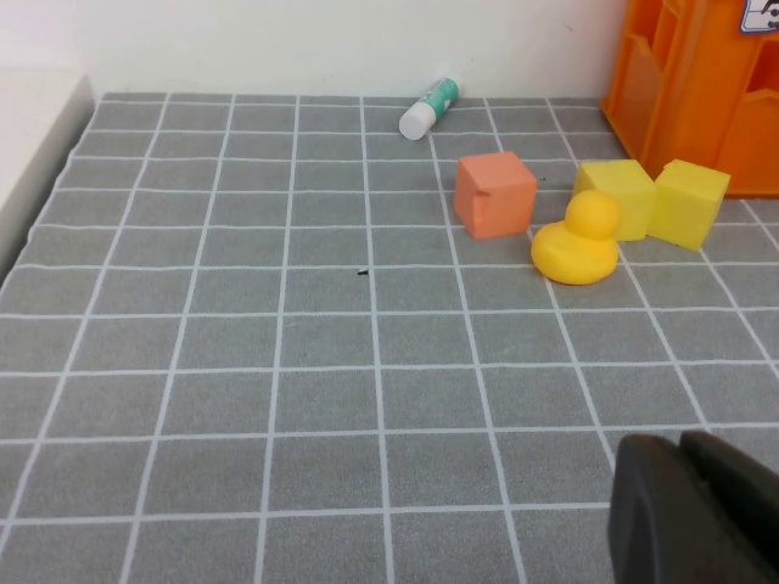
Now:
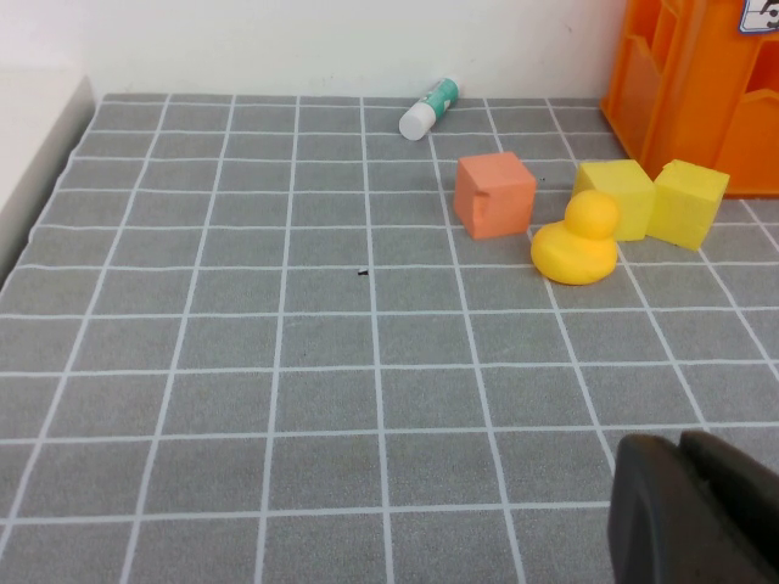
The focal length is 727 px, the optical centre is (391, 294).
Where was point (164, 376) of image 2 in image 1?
[164, 376]
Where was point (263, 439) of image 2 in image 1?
[263, 440]
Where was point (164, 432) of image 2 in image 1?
[164, 432]
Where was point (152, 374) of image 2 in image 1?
[152, 374]
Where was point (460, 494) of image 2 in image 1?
[461, 495]
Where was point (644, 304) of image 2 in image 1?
[645, 304]
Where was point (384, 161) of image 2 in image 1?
[383, 160]
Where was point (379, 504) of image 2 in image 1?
[379, 505]
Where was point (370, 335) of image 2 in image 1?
[370, 335]
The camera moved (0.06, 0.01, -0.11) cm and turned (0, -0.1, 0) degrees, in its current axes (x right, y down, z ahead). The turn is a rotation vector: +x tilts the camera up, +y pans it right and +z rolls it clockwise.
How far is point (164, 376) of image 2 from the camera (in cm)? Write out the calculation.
Match in image 1: (164, 376)
Lens distortion: small
Corrected for the turn = (164, 376) rotated by (0, 0.1, 0) degrees = (165, 376)
Parallax in x = 165 − 164 = 1 px, too small to triangulate
Depth by eye ≈ 35.0 cm
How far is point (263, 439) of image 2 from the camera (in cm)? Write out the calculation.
Match in image 1: (263, 440)
Lens distortion: small
Corrected for the turn = (263, 440) rotated by (0, 0.1, 0) degrees = (264, 440)
Parallax in x = 264 − 263 = 1 px, too small to triangulate
Depth by eye ≈ 32.2 cm
